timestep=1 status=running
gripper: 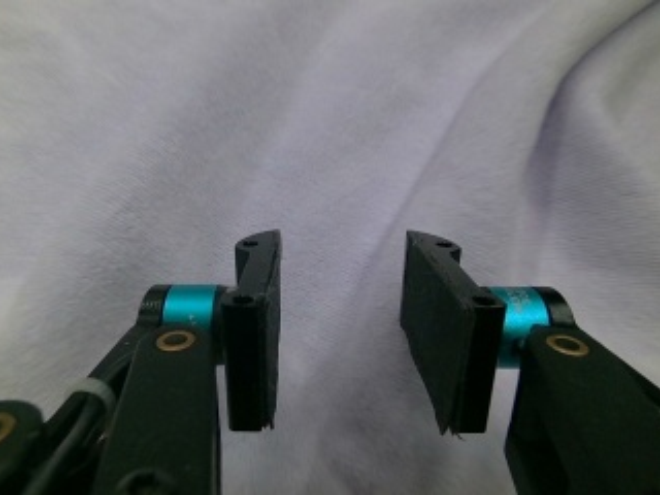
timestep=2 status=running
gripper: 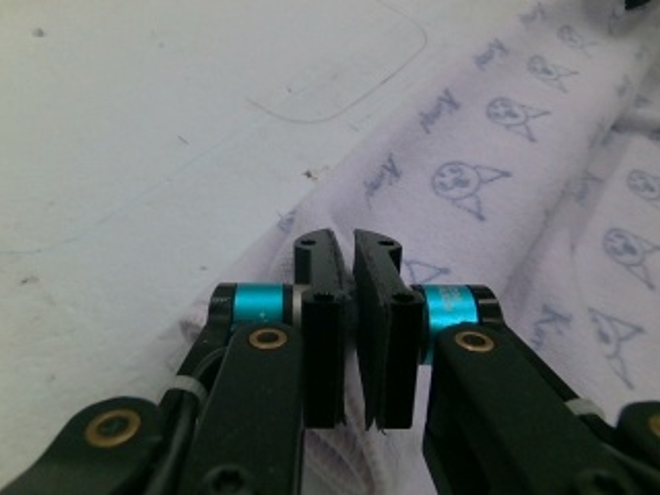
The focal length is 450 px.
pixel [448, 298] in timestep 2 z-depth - 8.5 centimeters
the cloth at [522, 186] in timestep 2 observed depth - 20.4 centimeters
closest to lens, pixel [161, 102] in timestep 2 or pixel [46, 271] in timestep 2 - Pixel [46, 271] in timestep 2
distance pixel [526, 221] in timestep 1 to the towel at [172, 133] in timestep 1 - 12.3 centimeters
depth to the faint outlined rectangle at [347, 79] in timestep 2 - 24.2 centimeters
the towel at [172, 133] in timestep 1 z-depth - 15.7 centimeters
